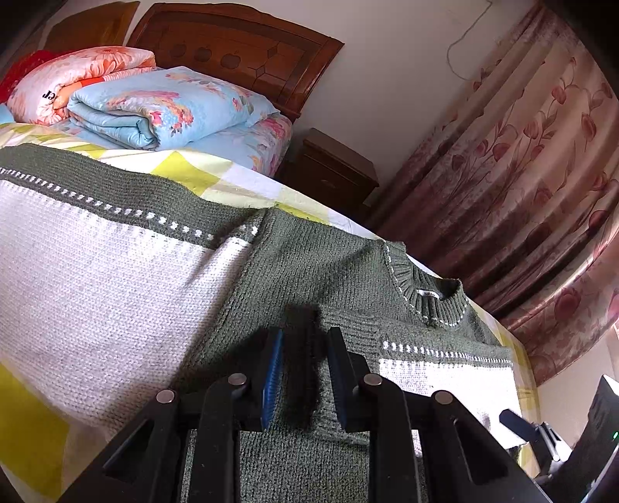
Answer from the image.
the spot at (306, 351) observed depth: 12.0 centimetres
the spot at (334, 70) observed depth: 101.2 centimetres
viewer distance to the spot at (295, 226): 17.6 centimetres
deeper of the spot at (325, 291) and the spot at (270, 406): the spot at (325, 291)
measured depth of the spot at (110, 177): 11.4 centimetres
camera-to-spot at (291, 184) distance: 123.3 centimetres
